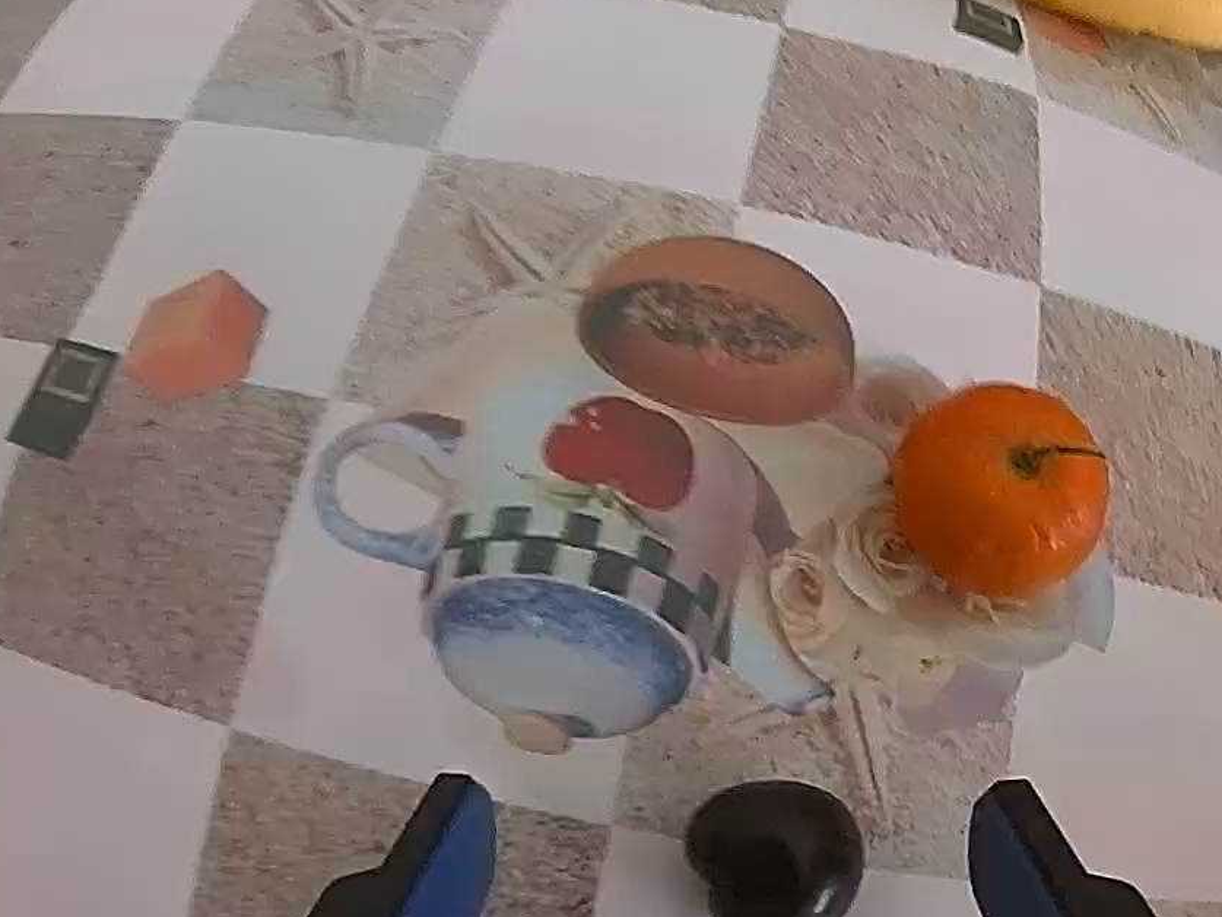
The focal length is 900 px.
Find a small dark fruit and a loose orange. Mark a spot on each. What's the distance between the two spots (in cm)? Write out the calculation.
Small dark fruit: pixel (775, 871), depth ≈ 12.2 cm
Loose orange: pixel (1002, 488), depth ≈ 13.5 cm
Difference in the image plane ≈ 6.6 cm
Depth difference = 13.5 − 12.2 = 1.3 cm
Total distance = √(difference in the image plane² + depth difference²) = √(6.6² + 1.3²) = 6.7 cm
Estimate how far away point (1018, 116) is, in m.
0.20
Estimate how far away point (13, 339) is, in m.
0.14
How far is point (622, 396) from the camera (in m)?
0.16
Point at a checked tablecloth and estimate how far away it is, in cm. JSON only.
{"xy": [593, 108], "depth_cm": 17.8}
